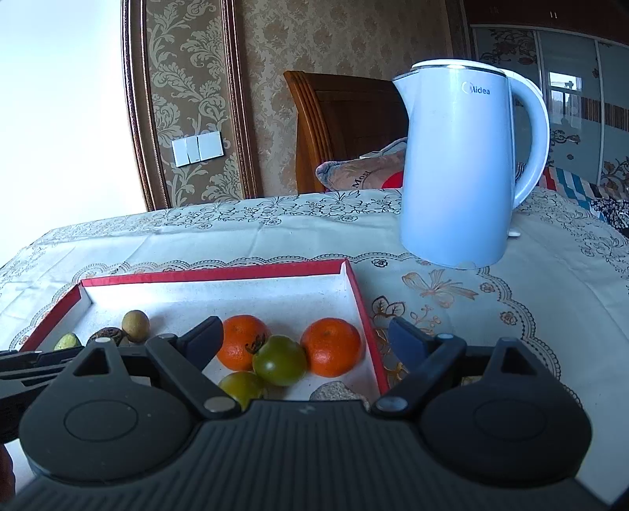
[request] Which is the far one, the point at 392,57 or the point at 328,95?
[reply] The point at 392,57.
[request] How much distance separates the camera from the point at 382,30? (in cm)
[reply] 134.7 cm.
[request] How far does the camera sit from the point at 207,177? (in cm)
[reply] 94.4 cm.
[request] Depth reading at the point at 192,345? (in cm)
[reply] 10.0 cm.
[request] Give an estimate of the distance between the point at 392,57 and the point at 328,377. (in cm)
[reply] 187.4 cm.
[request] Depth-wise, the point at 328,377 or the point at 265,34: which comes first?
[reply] The point at 328,377.
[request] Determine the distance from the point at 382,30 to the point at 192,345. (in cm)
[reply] 189.8 cm.
